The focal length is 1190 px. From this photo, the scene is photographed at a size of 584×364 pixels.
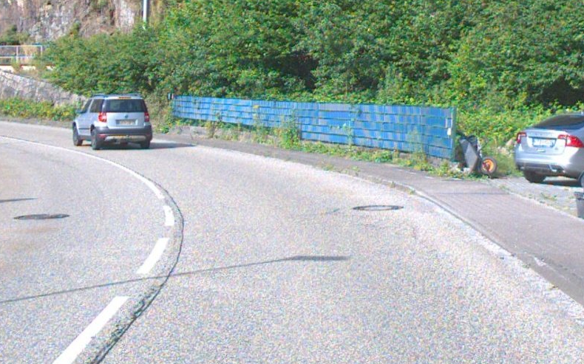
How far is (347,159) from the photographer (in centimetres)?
2899

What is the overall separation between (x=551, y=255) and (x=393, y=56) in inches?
1074

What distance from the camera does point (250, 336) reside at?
823cm

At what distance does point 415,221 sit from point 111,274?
5.75 metres

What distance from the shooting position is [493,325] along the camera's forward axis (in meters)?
8.63

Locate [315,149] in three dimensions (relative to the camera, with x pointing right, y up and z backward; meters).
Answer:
(0.64, 0.85, -32.91)

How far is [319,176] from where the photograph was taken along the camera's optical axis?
82.8 feet

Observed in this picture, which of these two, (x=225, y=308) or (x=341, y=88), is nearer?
(x=225, y=308)

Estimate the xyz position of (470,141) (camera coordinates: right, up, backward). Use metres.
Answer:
(3.75, 0.81, -24.89)

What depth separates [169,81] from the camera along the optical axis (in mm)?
45031

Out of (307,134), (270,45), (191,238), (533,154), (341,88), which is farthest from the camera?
(270,45)

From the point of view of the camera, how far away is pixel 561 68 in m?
32.4

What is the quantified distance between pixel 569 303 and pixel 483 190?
11.1m

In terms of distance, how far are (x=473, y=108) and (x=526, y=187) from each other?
11551mm

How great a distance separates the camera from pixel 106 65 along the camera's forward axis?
51439mm

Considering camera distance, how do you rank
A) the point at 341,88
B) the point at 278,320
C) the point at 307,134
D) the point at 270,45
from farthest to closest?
the point at 270,45
the point at 341,88
the point at 307,134
the point at 278,320

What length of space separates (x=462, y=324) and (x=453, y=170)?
15.7 m

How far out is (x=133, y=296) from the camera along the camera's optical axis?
10086mm

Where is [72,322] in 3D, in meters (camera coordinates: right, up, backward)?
(-1.62, -0.99, -9.01)

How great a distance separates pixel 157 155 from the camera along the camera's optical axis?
33507 mm

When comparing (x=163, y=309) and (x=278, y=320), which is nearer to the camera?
(x=278, y=320)

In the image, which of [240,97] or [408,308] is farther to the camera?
[240,97]

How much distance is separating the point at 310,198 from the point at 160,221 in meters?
3.99
